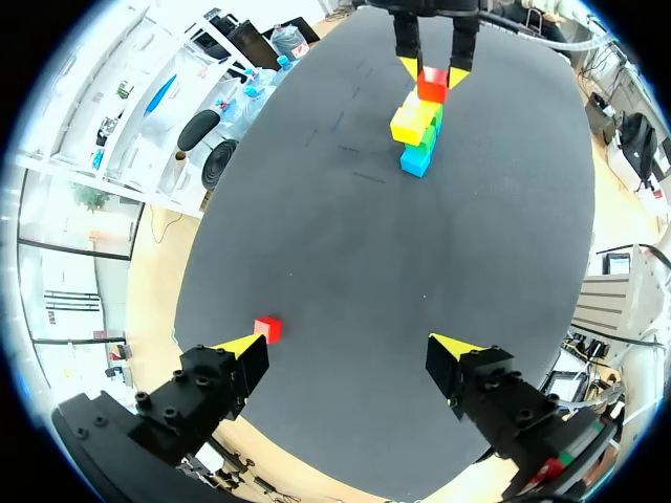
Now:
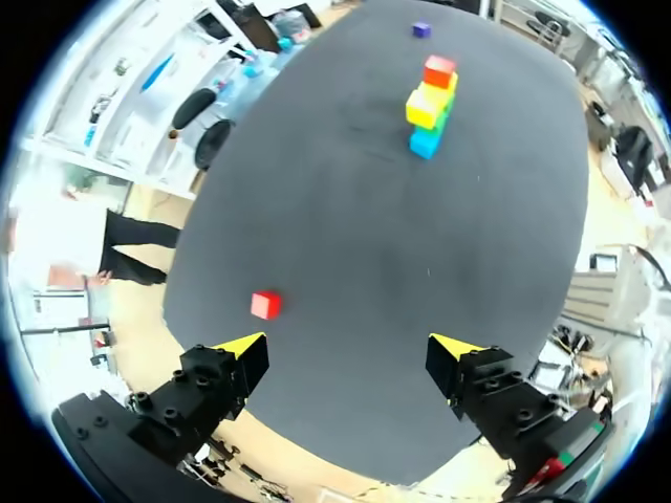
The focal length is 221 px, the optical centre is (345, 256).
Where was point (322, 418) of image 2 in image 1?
[324, 433]
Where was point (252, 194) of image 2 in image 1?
[252, 219]
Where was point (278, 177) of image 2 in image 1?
[275, 202]
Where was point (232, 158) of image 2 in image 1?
[232, 184]
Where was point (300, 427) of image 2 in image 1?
[304, 440]
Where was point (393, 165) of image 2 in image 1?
[385, 184]
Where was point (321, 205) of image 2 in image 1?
[316, 229]
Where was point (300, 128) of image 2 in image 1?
[295, 151]
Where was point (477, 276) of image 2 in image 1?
[474, 292]
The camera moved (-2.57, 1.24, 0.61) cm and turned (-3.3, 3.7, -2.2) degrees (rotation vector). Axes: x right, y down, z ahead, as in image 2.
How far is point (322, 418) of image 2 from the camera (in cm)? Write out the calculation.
Match in image 1: (324, 433)
Lens distortion: too large to triangulate
Depth by eye ≈ 28.3 cm
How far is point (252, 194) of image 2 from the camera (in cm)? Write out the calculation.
Match in image 1: (252, 219)
Lens distortion: too large to triangulate
Depth by eye ≈ 33.3 cm
